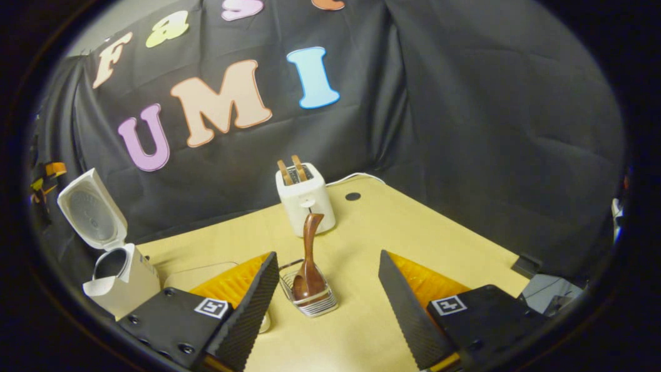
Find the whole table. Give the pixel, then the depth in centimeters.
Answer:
(430,220), 51.0 centimeters

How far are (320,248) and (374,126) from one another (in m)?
0.605

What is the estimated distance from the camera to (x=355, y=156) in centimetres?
84.2

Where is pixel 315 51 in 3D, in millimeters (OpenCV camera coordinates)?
(-65, -640, 671)

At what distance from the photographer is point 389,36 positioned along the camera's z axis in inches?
26.89

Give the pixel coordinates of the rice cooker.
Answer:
[120,280]

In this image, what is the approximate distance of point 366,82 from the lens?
0.736 meters

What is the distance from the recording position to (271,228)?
2.052 ft

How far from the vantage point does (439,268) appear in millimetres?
355

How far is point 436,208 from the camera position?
940mm

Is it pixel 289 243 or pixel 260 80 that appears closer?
pixel 289 243

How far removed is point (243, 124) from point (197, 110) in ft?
0.693

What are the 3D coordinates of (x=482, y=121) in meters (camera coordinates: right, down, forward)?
(0.576, -0.266, 0.561)

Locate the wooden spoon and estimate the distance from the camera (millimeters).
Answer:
(307, 258), 325 millimeters

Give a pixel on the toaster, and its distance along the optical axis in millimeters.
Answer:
(305, 198), 492 millimeters

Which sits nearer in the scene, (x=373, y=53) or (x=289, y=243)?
(x=289, y=243)

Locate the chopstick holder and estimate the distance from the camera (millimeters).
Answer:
(310,303), 282 millimeters

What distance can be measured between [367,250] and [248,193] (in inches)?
22.65

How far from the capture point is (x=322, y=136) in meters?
0.793

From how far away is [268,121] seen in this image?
728 mm

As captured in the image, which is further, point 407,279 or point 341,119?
point 341,119

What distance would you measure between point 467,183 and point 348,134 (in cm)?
57.4
